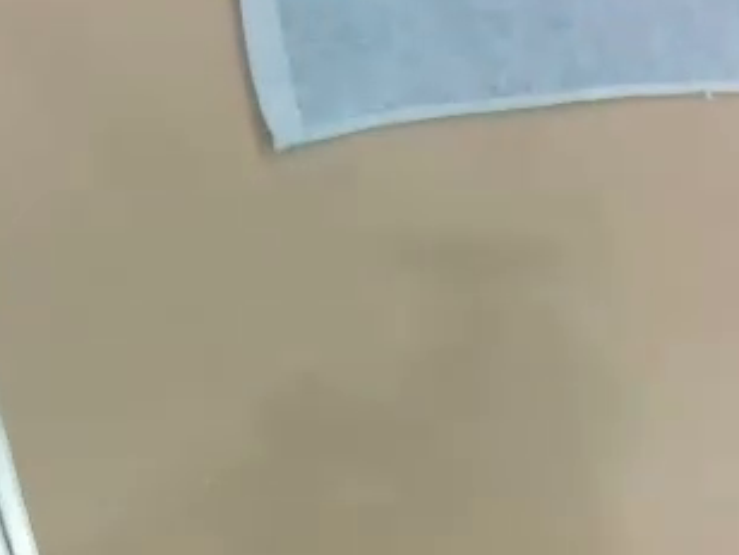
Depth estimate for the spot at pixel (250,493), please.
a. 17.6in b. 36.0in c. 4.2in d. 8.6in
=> a
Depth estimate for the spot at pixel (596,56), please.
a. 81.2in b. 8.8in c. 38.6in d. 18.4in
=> d
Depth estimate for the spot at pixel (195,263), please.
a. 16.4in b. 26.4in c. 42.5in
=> a
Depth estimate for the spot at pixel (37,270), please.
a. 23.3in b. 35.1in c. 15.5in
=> c
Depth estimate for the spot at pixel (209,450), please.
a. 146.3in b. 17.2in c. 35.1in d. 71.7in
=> b
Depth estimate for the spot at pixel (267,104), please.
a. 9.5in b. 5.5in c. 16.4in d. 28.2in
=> c
